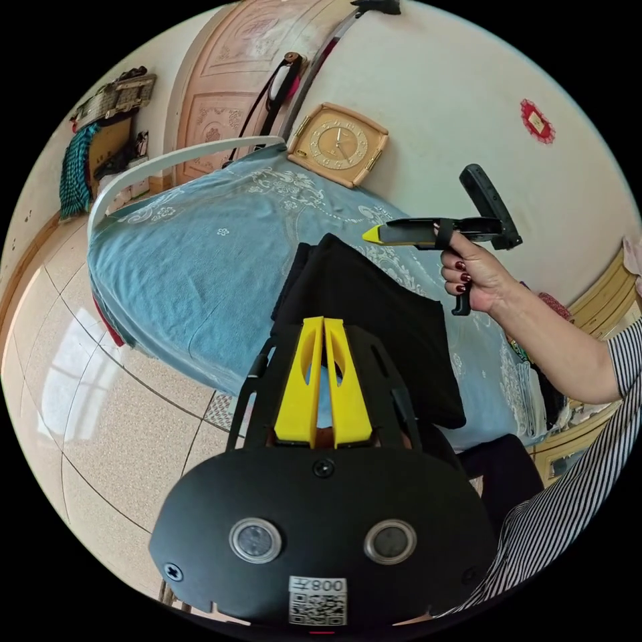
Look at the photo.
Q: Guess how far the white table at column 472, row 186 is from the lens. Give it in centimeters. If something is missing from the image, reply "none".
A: none
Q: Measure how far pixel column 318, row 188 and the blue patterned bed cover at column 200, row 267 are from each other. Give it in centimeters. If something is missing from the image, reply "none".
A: About 72.4 centimetres
